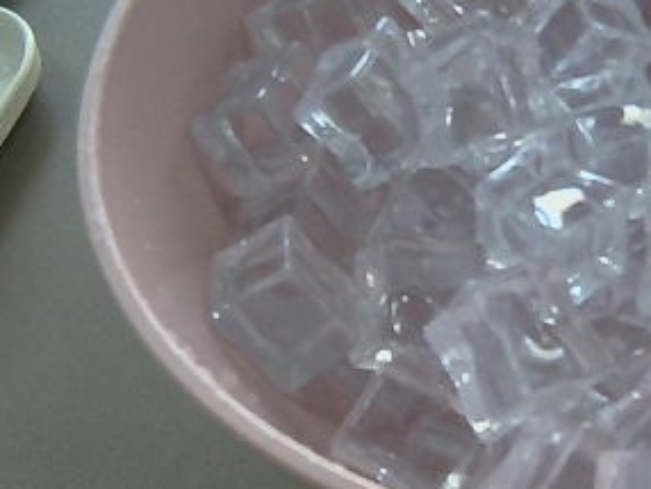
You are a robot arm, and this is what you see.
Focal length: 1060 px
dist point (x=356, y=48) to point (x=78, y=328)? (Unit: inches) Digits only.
4.6
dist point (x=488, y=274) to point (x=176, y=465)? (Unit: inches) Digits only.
4.0
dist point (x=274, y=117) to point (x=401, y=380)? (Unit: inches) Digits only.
2.5
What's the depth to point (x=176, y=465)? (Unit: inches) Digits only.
10.0
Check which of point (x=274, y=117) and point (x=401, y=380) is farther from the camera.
point (x=274, y=117)
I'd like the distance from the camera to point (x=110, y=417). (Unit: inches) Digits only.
10.5
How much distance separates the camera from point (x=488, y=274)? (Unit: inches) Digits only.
7.5
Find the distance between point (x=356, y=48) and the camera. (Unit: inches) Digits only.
8.5
